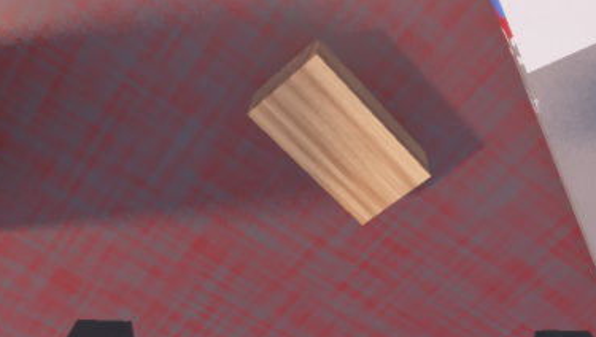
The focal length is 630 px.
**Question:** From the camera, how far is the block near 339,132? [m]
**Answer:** 0.188 m

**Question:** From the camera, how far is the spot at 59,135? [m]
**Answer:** 0.214 m

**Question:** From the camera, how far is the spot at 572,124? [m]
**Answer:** 0.186 m

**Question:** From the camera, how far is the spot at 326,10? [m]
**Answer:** 0.187 m

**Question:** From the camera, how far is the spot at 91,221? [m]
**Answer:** 0.231 m

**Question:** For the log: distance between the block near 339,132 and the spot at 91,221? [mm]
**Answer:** 101 mm

